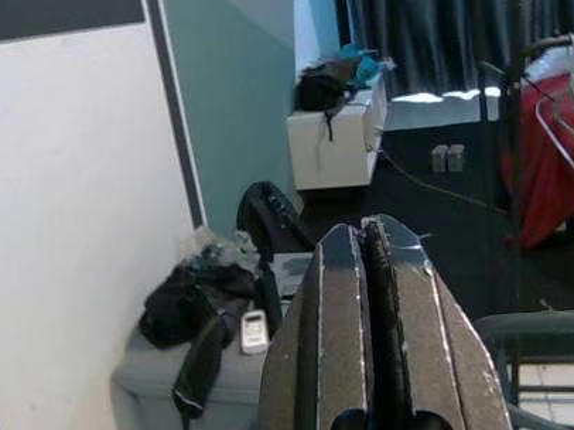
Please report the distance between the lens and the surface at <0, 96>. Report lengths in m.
about 0.827 meters
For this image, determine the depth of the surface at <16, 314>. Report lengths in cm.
about 86.2 centimeters
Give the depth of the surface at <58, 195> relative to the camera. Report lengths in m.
about 0.946 meters
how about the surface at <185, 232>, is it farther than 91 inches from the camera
no
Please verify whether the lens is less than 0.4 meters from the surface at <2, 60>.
no
